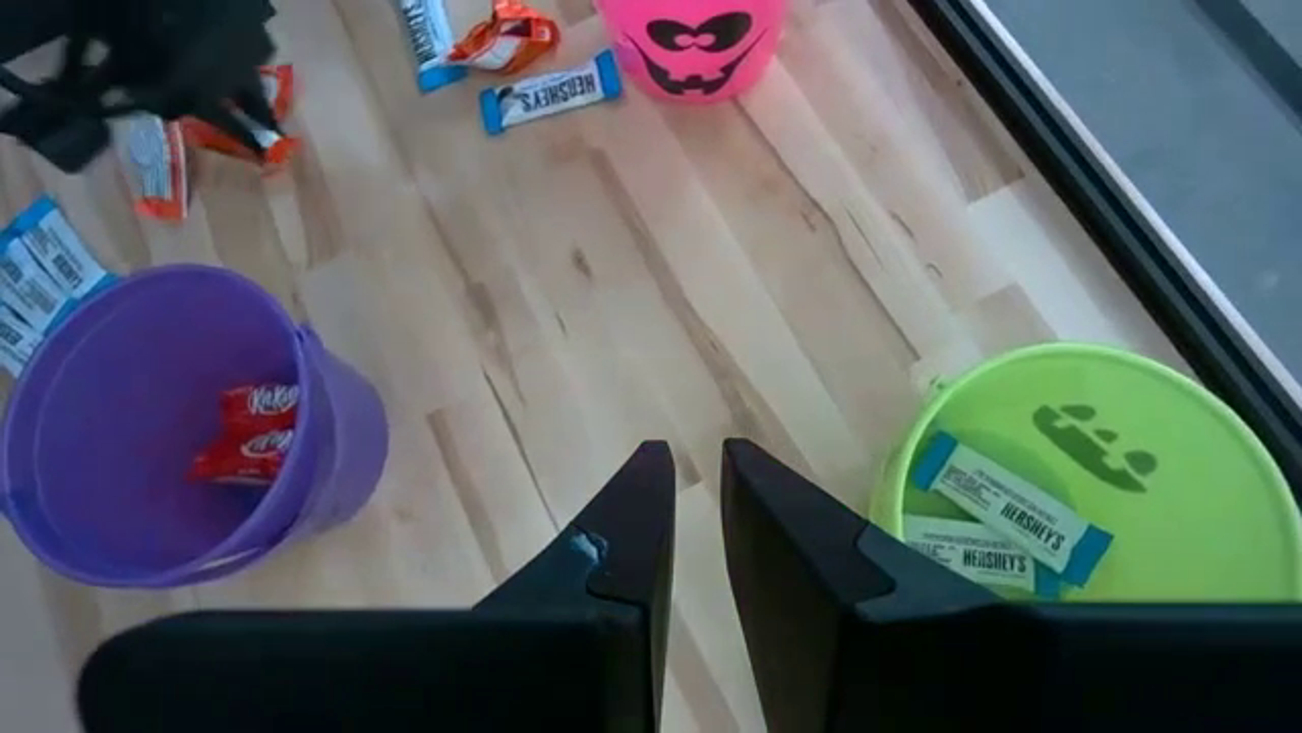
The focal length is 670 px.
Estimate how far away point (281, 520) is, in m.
0.292
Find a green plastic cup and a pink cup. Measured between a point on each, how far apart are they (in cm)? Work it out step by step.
Green plastic cup: at (1091, 420), depth ≈ 31.0 cm
Pink cup: at (694, 43), depth ≈ 36.9 cm
Offset in the image plane ≈ 27.5 cm
Depth offset = 36.9 - 31.0 = 5.9 cm
Straight-line distance = √(offset in the image plane² + depth offset²) = √(27.5² + 5.9²) = 28.1 cm
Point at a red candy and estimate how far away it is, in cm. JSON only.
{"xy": [241, 459], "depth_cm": 38.2}
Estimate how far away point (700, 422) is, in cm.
38.7
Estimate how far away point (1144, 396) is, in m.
0.271
